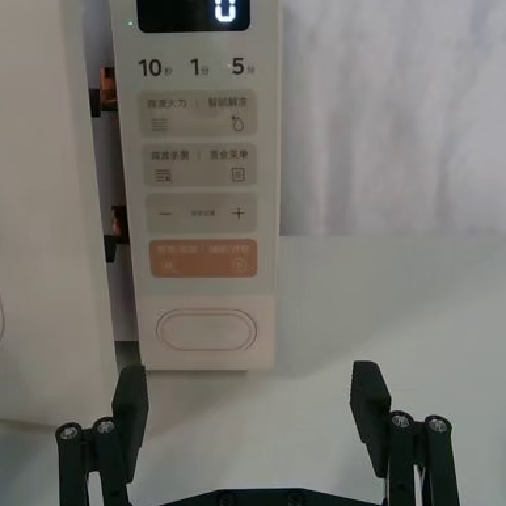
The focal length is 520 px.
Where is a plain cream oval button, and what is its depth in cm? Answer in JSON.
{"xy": [206, 332], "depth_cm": 29.7}
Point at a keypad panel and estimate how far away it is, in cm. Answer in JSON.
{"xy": [195, 152], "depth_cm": 26.0}
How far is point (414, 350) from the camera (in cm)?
34.5
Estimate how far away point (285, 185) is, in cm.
59.7
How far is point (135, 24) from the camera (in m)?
0.240
